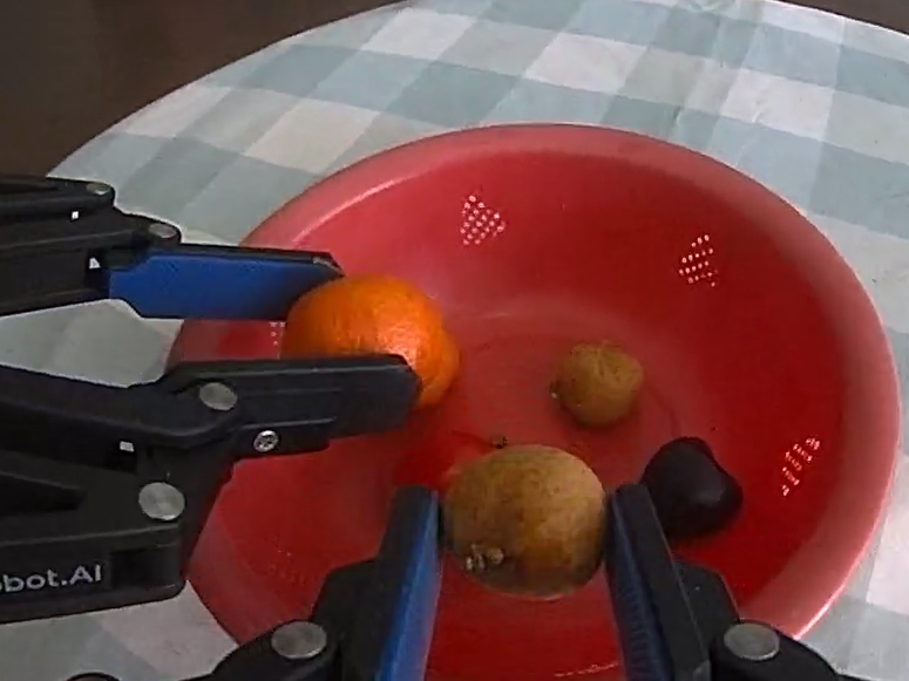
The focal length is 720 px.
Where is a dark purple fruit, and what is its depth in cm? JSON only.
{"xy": [696, 497], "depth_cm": 18.8}
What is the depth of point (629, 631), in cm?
9.3
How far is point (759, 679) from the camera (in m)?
0.071
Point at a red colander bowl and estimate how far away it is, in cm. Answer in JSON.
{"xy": [547, 238], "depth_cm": 25.4}
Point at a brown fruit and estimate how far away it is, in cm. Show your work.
Location: (527, 513)
Edges: (524, 445), (524, 594)
Span in the image = 594 − 445 = 149 px
Actual span ≈ 2.5 cm
Depth = focal length × actual span / span in the image = 720 × 2.5 / 149 = 12.1 cm
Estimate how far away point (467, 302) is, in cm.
25.8
